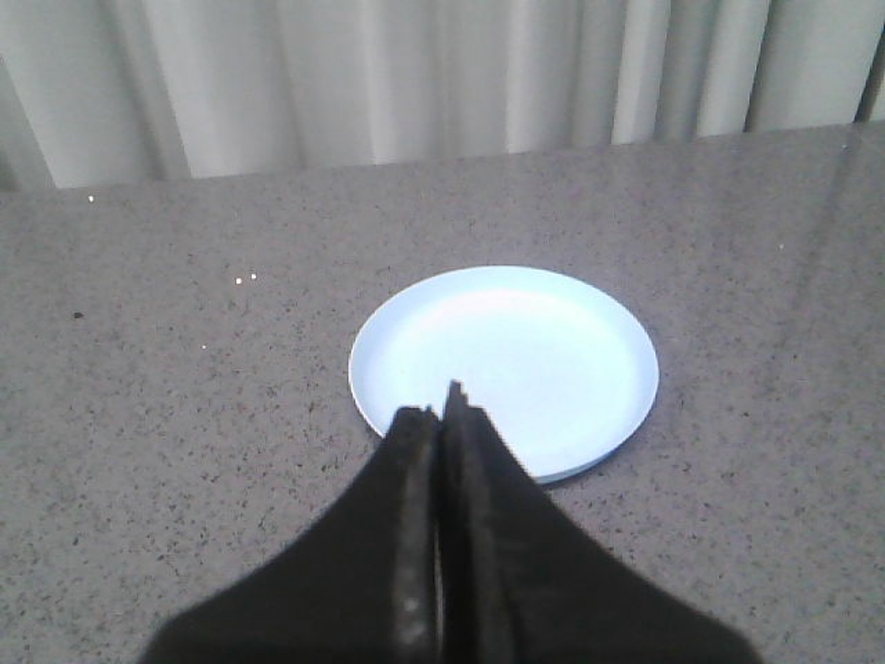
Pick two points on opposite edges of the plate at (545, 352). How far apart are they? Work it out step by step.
Real span ≈ 18.4 cm
Edges: (365, 323), (650, 407)
Apparent span = sqrt((650 - 365)^2 + (407 - 323)^2) = 297 px
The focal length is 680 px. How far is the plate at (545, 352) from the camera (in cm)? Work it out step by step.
Distance = focal length * real span / apparent span = 680 * 18.4 / 297 = 42.1 cm
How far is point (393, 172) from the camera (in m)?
0.66
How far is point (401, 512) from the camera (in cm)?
8.2
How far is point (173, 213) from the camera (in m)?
0.61
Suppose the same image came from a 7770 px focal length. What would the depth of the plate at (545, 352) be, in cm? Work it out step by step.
Distance = focal length * real span / apparent span = 7770 * 18.4 / 297 = 481.4 cm
